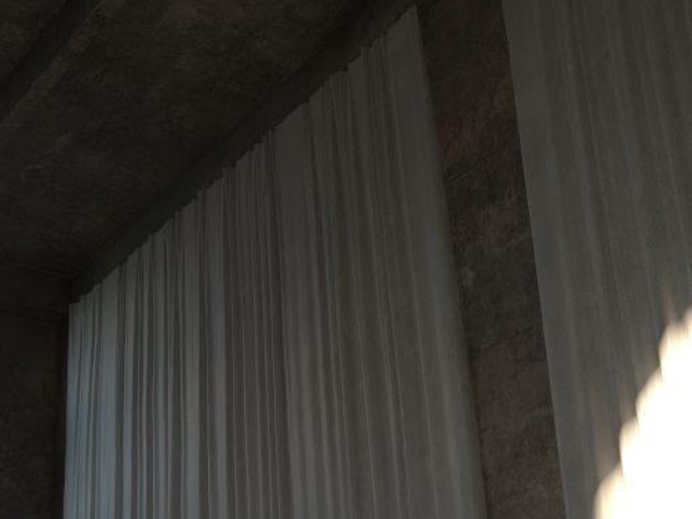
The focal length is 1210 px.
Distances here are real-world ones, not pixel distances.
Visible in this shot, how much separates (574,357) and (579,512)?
3.89ft

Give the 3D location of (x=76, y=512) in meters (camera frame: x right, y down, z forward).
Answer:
(-3.44, 3.25, 15.46)

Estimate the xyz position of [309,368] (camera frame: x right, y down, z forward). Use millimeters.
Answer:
(-355, 1072, 11868)

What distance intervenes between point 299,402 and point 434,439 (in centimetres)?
220

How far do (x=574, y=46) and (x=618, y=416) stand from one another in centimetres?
316

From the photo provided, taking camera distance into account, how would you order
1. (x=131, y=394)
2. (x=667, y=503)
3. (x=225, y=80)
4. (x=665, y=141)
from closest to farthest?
1. (x=667, y=503)
2. (x=665, y=141)
3. (x=225, y=80)
4. (x=131, y=394)

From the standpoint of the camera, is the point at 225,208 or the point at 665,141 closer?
the point at 665,141

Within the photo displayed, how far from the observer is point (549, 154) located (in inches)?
386

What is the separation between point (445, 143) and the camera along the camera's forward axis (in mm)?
11257

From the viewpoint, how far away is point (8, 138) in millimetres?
13808

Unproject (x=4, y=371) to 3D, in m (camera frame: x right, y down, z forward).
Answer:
(-4.71, 1.56, 16.98)

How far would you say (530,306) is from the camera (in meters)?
9.78

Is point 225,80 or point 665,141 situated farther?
point 225,80

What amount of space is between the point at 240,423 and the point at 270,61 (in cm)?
404

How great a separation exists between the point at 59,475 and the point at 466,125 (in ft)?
28.0

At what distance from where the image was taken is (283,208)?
13.1 metres

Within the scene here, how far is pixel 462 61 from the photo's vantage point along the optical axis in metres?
11.4

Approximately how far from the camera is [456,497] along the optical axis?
9651 mm

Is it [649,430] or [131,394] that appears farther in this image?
[131,394]

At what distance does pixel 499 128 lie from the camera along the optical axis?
10675mm

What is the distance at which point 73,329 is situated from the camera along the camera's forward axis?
1695 cm

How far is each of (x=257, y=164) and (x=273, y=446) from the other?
3371 mm

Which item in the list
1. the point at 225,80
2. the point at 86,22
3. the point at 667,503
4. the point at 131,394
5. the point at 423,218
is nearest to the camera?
the point at 667,503
